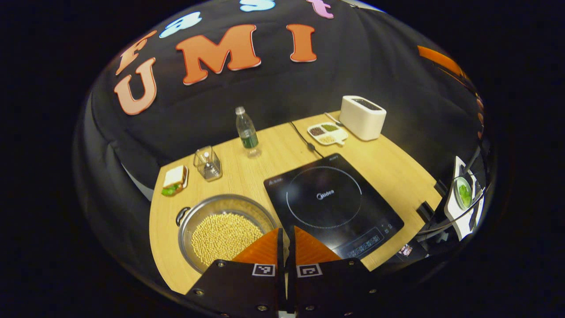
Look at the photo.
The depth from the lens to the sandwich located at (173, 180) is 45 cm.
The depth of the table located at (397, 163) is 42 cm.
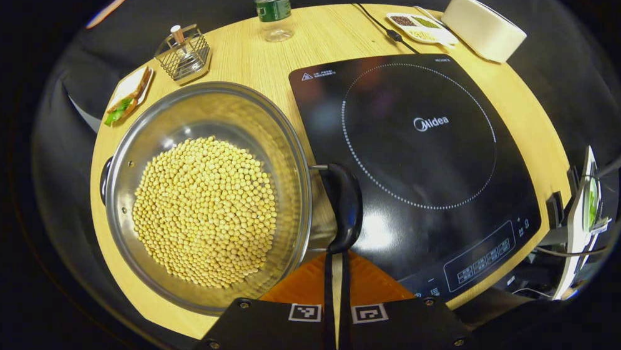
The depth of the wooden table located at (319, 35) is 31 cm.
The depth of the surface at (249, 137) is 22 cm.
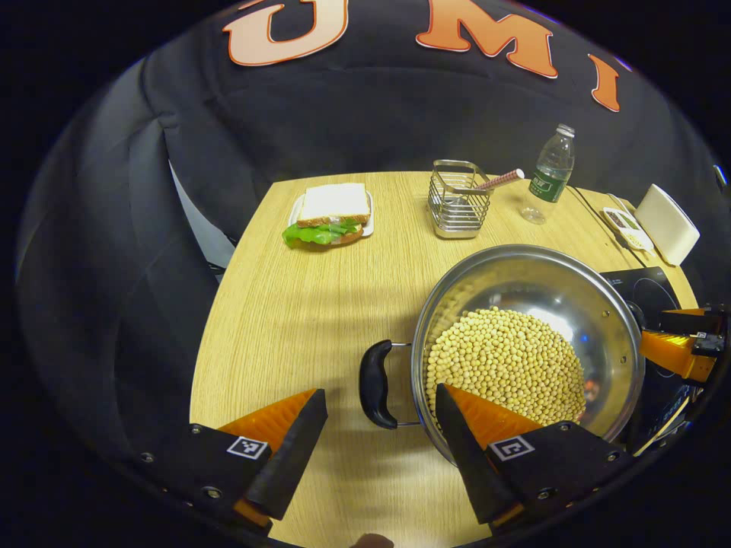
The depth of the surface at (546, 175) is 30 cm.
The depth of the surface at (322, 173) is 59 cm.
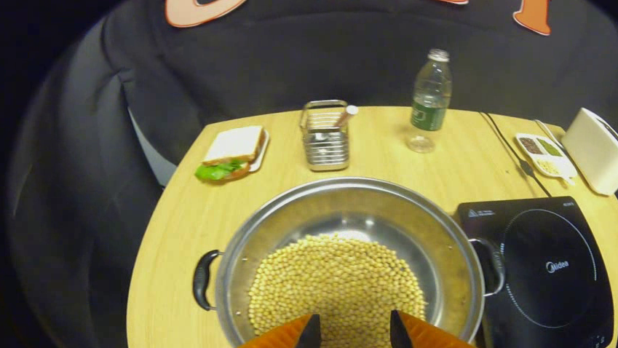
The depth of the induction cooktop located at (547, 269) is 15 cm.
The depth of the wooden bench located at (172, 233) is 38 cm.
